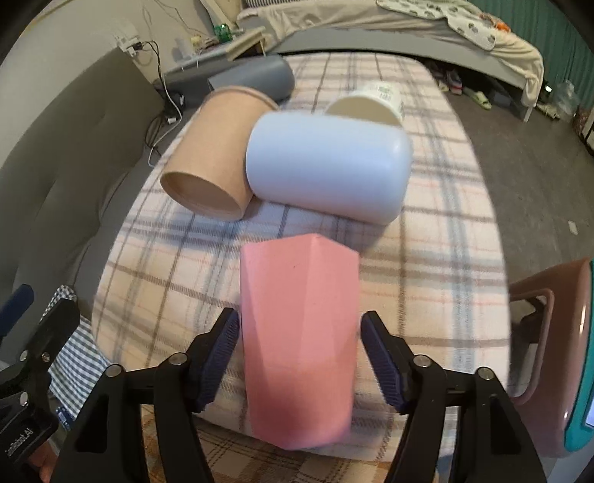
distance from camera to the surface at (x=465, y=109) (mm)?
981 mm.

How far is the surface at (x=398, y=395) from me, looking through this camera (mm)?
60 mm.

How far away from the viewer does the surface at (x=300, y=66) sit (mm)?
359 mm.

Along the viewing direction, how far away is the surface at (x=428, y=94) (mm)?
253 mm.

